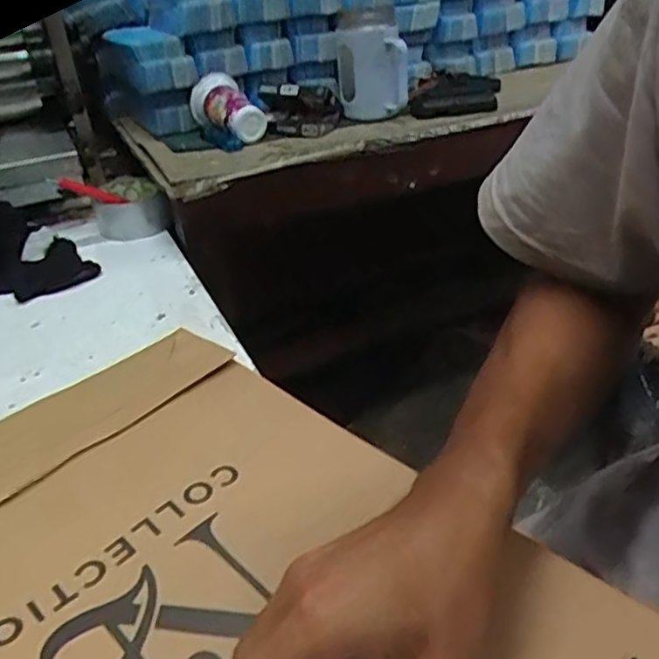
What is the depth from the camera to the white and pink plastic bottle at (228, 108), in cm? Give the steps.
Opposite edges: (200, 78), (258, 141)
Actual size across the view: about 10.4 cm
Size in pixels = sqrt((258 - 200)^2 + (141 - 78)^2) = 86 px
Focal length: about 660 px
Depth = focal length * actual size / size in pixels = 660 * 10.4 / 86 = 79.8 cm
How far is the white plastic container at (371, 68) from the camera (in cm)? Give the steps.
Opposite edges: (369, 0), (371, 122)
Actual size across the view: about 15.8 cm
Size in pixels = sqrt((371 - 369)^2 + (122 - 0)^2) = 122 px
Depth = focal length * actual size / size in pixels = 660 * 15.8 / 122 = 85.5 cm
